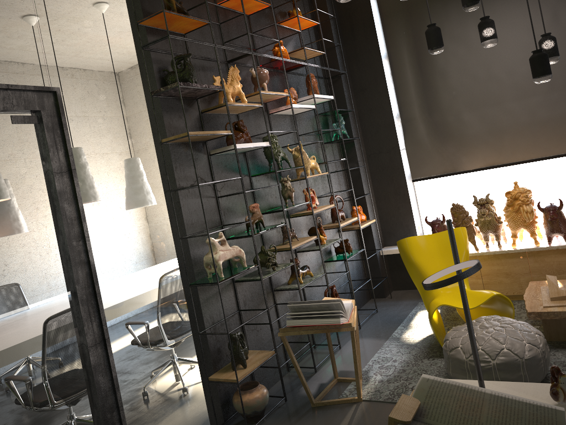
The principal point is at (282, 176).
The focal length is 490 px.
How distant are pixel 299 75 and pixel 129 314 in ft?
10.7

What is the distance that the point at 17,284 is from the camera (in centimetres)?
250

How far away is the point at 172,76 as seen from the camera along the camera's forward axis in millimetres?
3486

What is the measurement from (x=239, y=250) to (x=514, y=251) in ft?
9.33

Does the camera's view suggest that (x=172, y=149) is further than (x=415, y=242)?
No

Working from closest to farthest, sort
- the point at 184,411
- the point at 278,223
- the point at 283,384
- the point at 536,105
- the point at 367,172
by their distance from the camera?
the point at 184,411, the point at 283,384, the point at 278,223, the point at 536,105, the point at 367,172

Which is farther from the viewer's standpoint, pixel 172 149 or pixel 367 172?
pixel 367 172

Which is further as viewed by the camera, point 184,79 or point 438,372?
point 184,79

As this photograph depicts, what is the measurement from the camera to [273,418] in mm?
3469

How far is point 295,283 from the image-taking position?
4320mm

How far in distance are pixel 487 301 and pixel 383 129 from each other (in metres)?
2.49

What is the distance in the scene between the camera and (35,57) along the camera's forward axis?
2780 mm

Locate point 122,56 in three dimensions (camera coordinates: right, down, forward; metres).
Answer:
(-1.09, -0.82, 3.33)

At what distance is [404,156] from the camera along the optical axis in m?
6.00

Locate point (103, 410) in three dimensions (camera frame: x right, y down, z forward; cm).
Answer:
(-101, 131, 276)

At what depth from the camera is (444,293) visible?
4.29 metres

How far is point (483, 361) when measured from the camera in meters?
3.12

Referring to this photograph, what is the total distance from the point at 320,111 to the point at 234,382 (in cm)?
328

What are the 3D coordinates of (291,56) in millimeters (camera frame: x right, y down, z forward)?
(92, -1288, 5241)

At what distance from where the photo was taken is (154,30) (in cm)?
354

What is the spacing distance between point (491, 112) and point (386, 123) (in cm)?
120

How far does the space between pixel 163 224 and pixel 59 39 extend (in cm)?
134

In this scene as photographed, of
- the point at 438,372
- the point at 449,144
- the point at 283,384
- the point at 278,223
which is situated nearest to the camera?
the point at 438,372
